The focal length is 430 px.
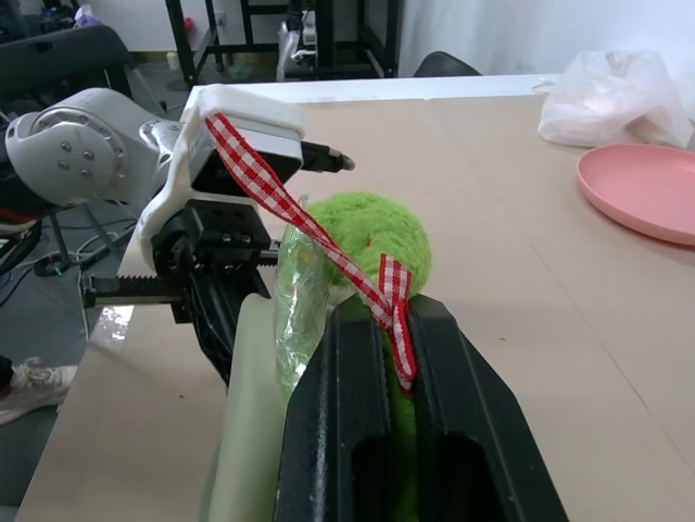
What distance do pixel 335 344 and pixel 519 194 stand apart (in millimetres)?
474

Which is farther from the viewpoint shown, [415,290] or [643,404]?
[643,404]

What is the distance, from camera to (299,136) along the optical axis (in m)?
0.185

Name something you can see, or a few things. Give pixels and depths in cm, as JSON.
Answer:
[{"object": "keychain", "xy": [364, 233], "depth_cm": 10.0}, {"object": "red-and-white ribbon", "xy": [273, 185], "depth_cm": 10.0}]

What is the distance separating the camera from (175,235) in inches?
7.80

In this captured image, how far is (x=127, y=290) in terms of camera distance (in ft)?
0.596

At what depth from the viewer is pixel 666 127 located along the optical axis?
56.0 cm

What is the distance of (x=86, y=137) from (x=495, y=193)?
1.338ft

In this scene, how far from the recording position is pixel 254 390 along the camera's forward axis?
99 mm

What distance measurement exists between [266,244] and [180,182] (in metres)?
0.047

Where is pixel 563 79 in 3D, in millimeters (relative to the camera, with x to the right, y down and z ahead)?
(343, -279, 662)

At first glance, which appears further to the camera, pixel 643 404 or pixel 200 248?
pixel 643 404

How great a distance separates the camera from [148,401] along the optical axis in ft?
0.945

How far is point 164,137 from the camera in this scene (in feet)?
0.782

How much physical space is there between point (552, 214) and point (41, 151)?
0.450m

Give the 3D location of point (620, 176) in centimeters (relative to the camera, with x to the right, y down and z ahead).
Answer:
(33.5, -10.0, 51.3)

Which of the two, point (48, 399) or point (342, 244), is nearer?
point (342, 244)

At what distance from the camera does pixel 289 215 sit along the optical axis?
0.100 metres
